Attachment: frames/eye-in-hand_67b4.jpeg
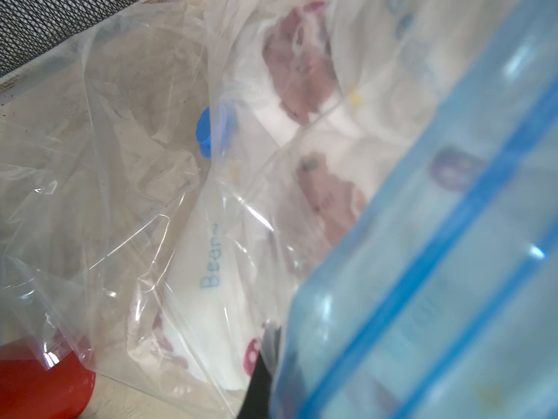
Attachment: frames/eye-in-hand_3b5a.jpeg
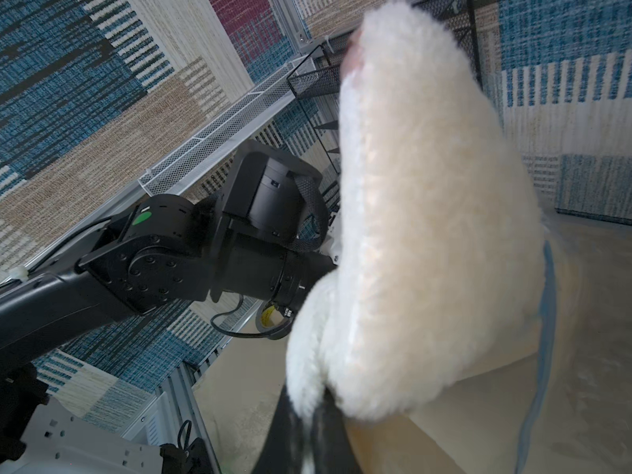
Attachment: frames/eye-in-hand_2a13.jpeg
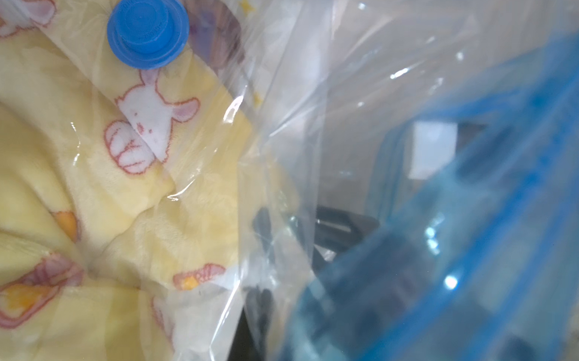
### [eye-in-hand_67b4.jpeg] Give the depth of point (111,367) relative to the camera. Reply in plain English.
Looking through the camera, point (111,367) is about 24.5 cm away.

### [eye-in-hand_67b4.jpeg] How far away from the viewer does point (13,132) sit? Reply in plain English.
Point (13,132) sits 32.0 cm from the camera.

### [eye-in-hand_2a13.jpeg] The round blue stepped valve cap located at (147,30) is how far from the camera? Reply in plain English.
Seen from the camera, the round blue stepped valve cap located at (147,30) lies at a depth of 13.7 cm.

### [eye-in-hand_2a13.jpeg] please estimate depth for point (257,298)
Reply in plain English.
The scene depth at point (257,298) is 8.9 cm.

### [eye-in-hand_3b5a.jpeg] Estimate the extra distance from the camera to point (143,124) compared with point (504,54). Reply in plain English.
The depth gap between point (504,54) and the farther point (143,124) is 9.9 cm.

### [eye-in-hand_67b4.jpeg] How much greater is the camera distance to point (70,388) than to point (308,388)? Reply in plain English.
Point (70,388) is more remote from the camera than point (308,388) by 8.4 cm.

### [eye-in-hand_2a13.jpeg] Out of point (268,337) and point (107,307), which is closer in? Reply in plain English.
When point (268,337) and point (107,307) are compared by distance to the camera, the closer is point (268,337).

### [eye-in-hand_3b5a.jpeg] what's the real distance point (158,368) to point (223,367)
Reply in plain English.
Point (158,368) and point (223,367) are 19.4 cm apart.

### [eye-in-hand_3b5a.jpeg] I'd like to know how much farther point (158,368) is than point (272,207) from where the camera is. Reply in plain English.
The extra depth of point (158,368) over point (272,207) is 47.4 cm.

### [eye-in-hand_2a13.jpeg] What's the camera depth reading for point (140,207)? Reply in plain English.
Along the camera's viewing axis, point (140,207) is 17.3 cm out.

